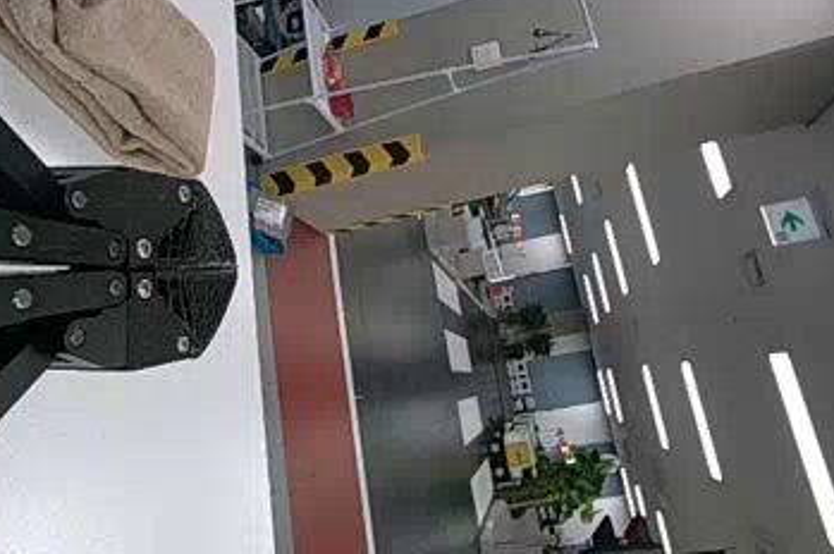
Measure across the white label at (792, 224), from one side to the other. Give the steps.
Actual size ≈ 22.8 cm
Opposite edges: (786, 200), (797, 242)
Size in the image = √((797 − 786)² + (242 − 200)²) = 43 px
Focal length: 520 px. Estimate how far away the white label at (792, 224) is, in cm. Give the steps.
Depth = focal length × actual size ÷ size in the image = 520 × 22.8 ÷ 43 = 275.7 cm
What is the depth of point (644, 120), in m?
2.391
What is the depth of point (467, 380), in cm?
790.0
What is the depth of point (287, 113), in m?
2.486
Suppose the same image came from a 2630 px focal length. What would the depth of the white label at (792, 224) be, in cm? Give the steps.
Depth = focal length × actual size ÷ size in the image = 2630 × 22.8 ÷ 43 = 1394.5 cm
